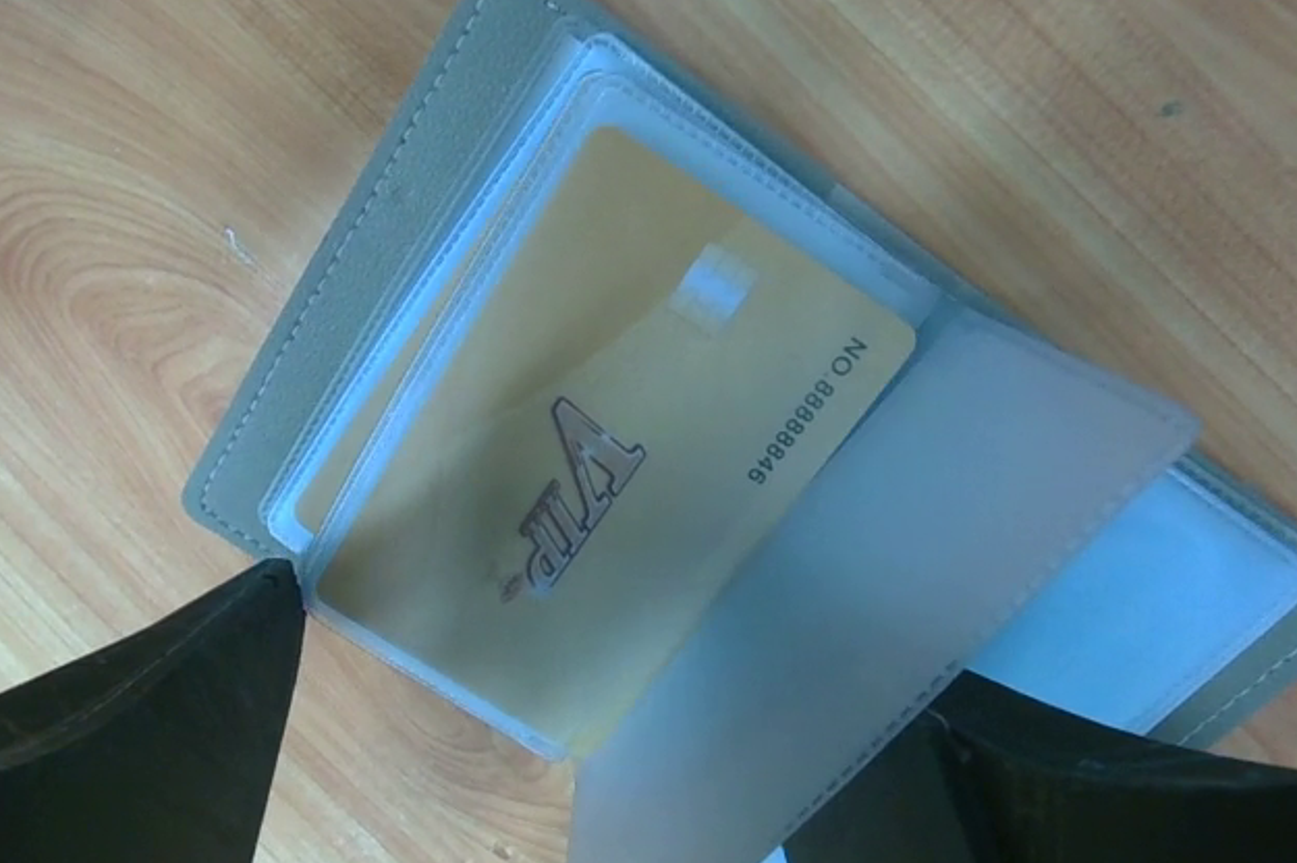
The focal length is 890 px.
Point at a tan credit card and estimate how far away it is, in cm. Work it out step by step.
Location: (673, 364)
Opposite edges: (466, 685), (761, 226)
Size in the image = √((761 - 466)² + (685 - 226)²) = 546 px
Actual size ≈ 8.4 cm
Distance from the camera = focal length × actual size / size in the image = 890 × 8.4 / 546 = 13.7 cm
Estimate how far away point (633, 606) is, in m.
0.138
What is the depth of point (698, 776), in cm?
11.1
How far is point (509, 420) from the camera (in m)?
0.132
